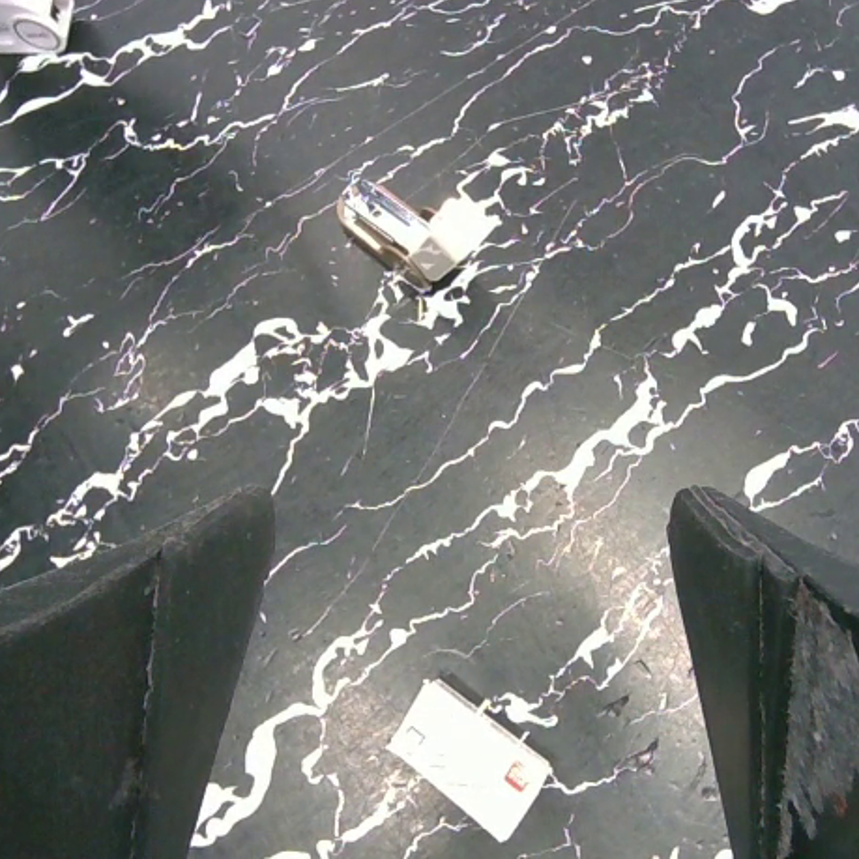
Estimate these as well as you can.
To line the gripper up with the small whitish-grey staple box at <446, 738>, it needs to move 1.6 centimetres to the left.
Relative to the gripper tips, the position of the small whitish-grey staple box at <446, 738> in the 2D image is lower.
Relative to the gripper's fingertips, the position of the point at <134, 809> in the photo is lower.
